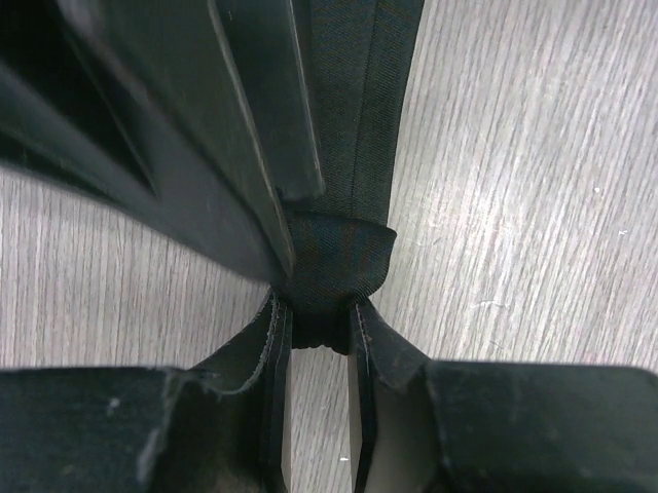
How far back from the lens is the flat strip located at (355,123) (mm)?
Roughly 135 millimetres.
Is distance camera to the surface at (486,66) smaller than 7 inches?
Yes.
